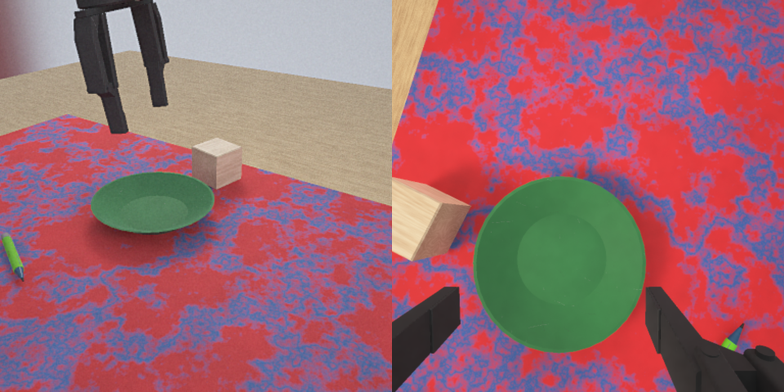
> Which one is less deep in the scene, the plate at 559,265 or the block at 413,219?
block
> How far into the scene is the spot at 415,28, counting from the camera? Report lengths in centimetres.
129.8
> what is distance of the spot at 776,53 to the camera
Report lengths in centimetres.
27.1
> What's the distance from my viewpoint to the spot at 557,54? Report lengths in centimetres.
27.3
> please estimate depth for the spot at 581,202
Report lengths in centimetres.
24.7
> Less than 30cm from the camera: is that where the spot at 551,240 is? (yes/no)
Yes.
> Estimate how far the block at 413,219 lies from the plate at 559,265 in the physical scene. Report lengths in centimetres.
13.1
